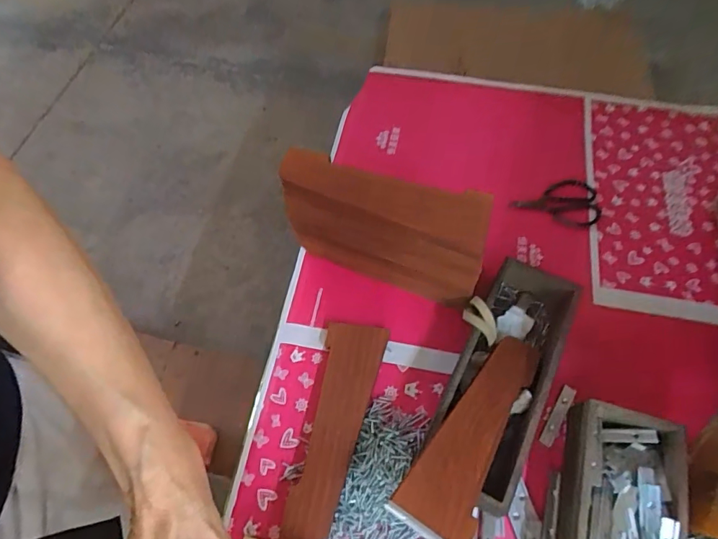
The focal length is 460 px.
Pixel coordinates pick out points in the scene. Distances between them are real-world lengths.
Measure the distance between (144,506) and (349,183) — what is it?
0.377 m

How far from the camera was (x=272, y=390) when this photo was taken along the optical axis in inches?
22.53

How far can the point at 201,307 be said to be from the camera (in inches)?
54.33

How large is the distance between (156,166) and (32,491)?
1.388 m

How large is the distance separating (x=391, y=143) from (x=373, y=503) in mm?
549

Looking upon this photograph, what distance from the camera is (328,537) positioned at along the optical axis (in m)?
0.493

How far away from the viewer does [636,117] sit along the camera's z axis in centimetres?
78.5

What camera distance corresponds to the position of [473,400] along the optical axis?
49.1 centimetres

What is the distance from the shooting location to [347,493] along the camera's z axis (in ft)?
1.652

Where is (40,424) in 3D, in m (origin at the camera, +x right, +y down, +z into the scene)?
(-0.269, 0.131, 0.385)

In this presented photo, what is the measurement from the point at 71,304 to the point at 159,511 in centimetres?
11.4

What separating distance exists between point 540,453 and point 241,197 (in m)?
1.240

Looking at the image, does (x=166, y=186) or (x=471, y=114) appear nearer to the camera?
(x=471, y=114)

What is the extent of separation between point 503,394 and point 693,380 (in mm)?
244

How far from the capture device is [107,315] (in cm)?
24.8

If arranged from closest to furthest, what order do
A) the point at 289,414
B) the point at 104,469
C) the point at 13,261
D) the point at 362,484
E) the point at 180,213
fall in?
the point at 13,261
the point at 104,469
the point at 362,484
the point at 289,414
the point at 180,213

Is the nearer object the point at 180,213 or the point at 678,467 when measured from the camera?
the point at 678,467

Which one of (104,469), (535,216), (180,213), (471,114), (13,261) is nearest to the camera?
(13,261)

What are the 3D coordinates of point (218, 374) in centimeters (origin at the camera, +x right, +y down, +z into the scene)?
(-33.7, 25.2, 109.3)

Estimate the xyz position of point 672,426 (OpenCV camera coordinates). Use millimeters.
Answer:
(330, 166, 480)

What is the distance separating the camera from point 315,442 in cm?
53.7

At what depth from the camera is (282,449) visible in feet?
1.762

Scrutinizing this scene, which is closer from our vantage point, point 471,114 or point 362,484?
point 362,484
